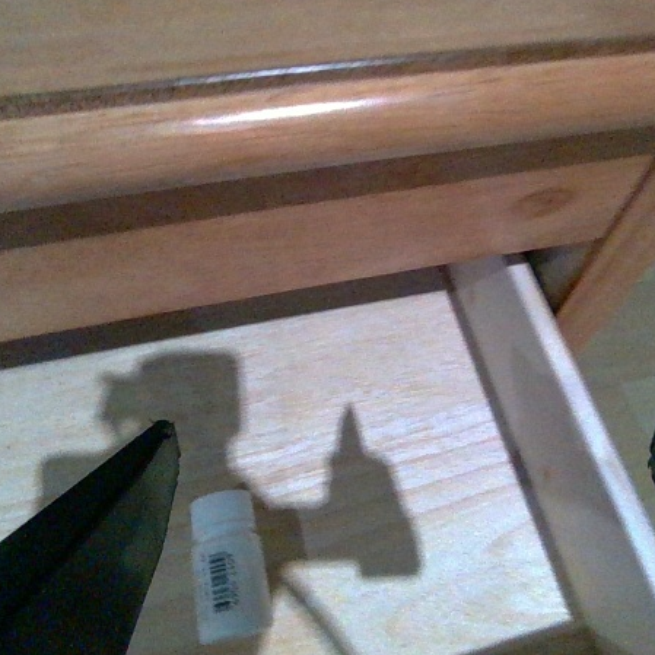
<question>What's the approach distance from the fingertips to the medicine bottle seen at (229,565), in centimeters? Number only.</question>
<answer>7.6</answer>
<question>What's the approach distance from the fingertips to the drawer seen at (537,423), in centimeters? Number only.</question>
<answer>13.6</answer>
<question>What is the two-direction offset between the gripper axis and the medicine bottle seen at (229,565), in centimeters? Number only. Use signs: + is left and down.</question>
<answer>(+6.2, +13.7)</answer>
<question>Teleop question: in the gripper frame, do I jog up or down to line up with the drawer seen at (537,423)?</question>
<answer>down</answer>
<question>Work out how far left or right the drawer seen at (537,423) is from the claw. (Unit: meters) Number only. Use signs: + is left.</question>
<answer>-0.074</answer>
